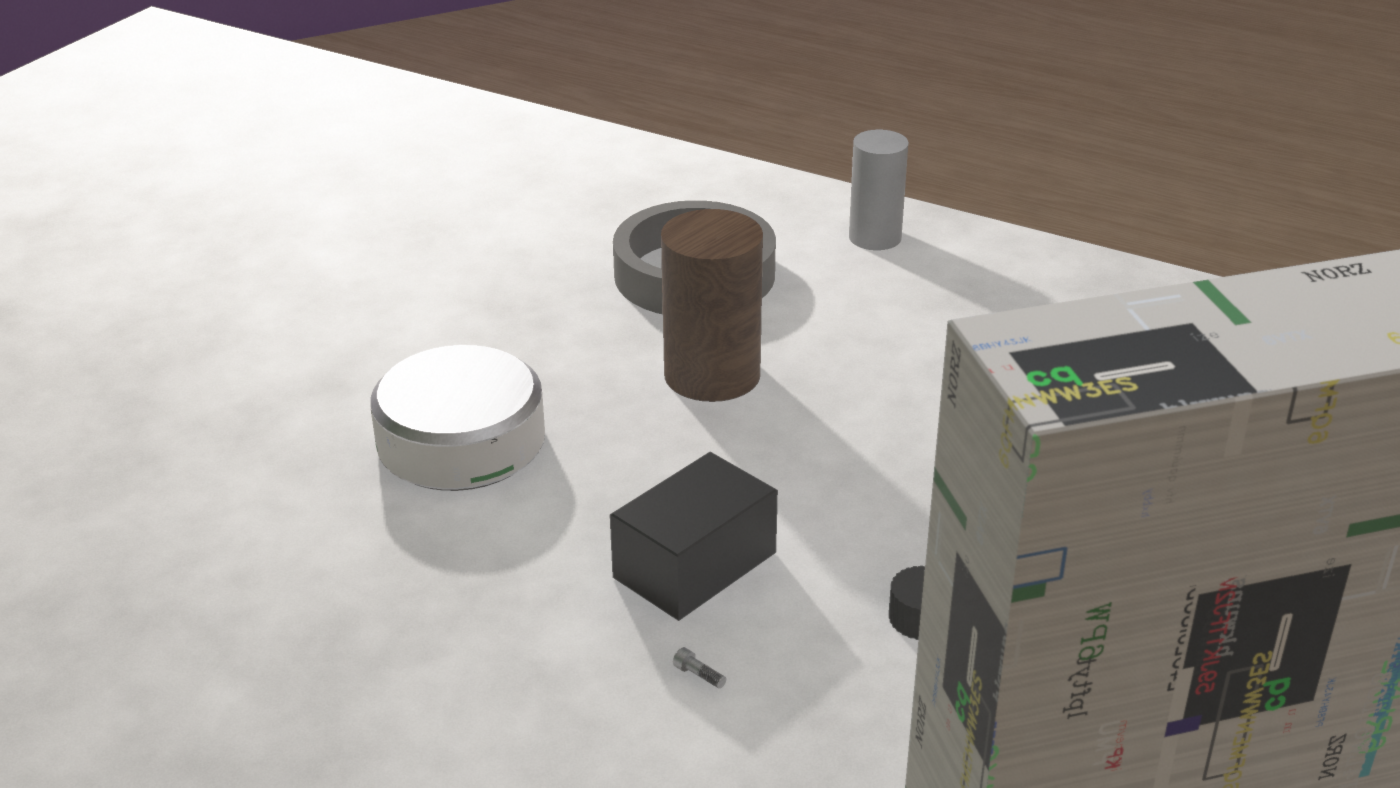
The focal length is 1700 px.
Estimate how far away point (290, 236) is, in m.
1.04
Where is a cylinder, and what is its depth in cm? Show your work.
Location: (878, 189)
Endpoints: (875, 249), (881, 130)
Size in the image = √((881 − 875)² + (249 − 130)²) = 119 px
True size ≈ 7.1 cm
Distance = focal length × true size ÷ size in the image = 1700 × 7.1 ÷ 119 = 101.4 cm
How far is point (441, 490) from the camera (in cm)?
83.3
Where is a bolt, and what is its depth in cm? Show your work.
Location: (697, 667)
Endpoints: (675, 653), (723, 685)
Size in the image = √((723 − 675)² + (685 − 653)²) = 58 px
True size ≈ 2.5 cm
Distance = focal length × true size ÷ size in the image = 1700 × 2.5 ÷ 58 = 73.3 cm
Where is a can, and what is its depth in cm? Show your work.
Location: (458, 417)
Endpoints: (373, 426), (543, 409)
Size in the image = √((543 − 373)² + (426 − 409)²) = 171 px
True size ≈ 8.3 cm
Distance = focal length × true size ÷ size in the image = 1700 × 8.3 ÷ 171 = 82.5 cm
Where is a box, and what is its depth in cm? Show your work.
Location: (693, 534)
Endpoints: (621, 583), (765, 483)
Size in the image = √((765 − 621)² + (583 − 483)²) = 175 px
True size ≈ 8.0 cm
Distance = focal length × true size ÷ size in the image = 1700 × 8.0 ÷ 175 = 77.7 cm
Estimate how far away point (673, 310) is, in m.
0.87
